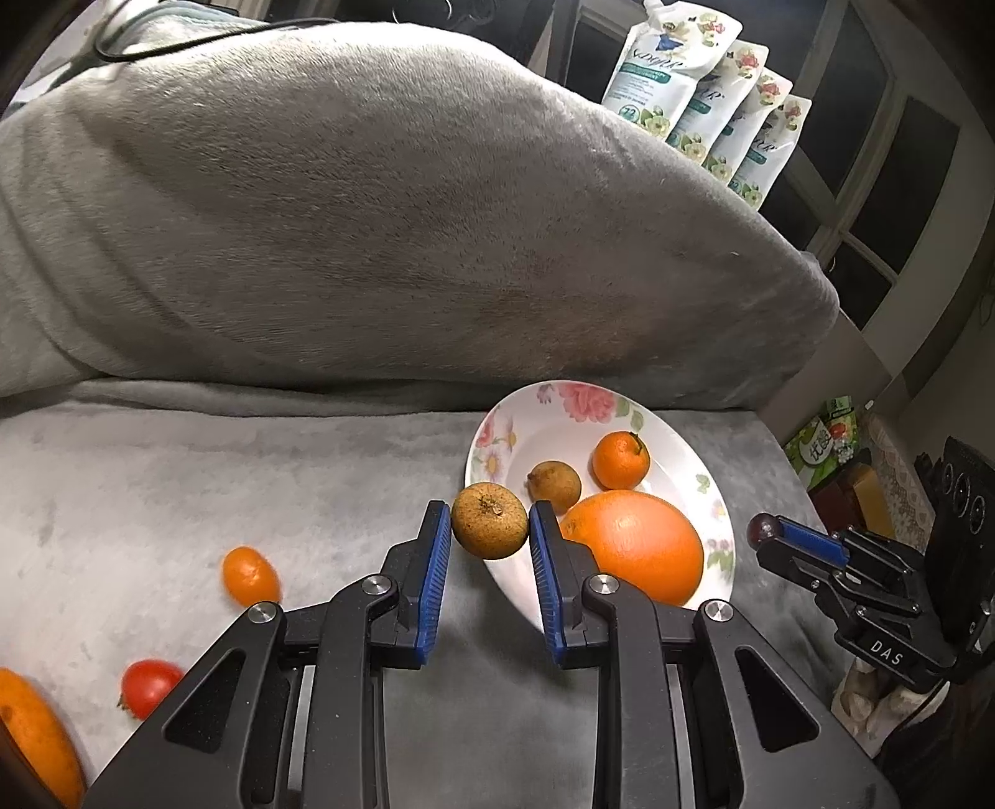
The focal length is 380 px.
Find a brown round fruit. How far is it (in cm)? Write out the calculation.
Position in the image: (489, 515)
Endpoints: (489, 483), (489, 559)
Span in the image = 559 − 483 = 76 px
True span ≈ 2.5 cm
Depth = focal length × true span ÷ span in the image = 380 × 2.5 ÷ 76 = 12.5 cm
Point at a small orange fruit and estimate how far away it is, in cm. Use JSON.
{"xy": [620, 462], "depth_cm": 21.9}
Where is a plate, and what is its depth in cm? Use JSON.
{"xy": [558, 419], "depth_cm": 24.0}
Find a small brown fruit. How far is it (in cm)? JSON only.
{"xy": [554, 481], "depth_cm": 19.9}
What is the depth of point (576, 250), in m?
0.17
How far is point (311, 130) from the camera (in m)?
0.10
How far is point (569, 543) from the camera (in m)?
0.10
